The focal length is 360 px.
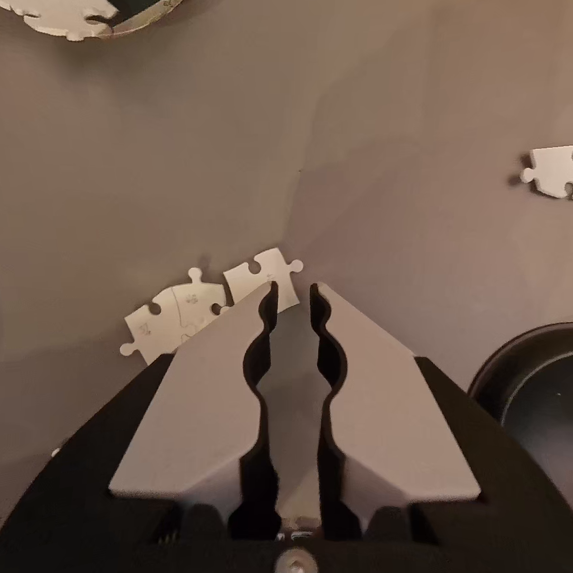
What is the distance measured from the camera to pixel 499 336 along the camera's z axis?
158mm

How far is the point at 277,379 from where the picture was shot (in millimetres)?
165

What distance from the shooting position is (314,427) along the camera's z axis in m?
0.164

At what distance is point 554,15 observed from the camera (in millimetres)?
158

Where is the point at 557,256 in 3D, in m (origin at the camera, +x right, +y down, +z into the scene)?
(0.117, -0.011, 0.156)

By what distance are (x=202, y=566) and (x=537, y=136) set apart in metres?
0.190

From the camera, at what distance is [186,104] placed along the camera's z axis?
170 mm

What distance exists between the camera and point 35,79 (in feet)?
0.575

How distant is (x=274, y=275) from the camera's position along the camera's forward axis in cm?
16.5

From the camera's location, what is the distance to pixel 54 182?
0.174 metres

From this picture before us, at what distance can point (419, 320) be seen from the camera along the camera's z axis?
161 mm

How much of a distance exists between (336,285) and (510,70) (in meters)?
0.114

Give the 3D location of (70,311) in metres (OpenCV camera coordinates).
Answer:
(-0.101, 0.014, 0.173)

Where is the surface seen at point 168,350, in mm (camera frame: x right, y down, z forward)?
(-54, 32, 168)
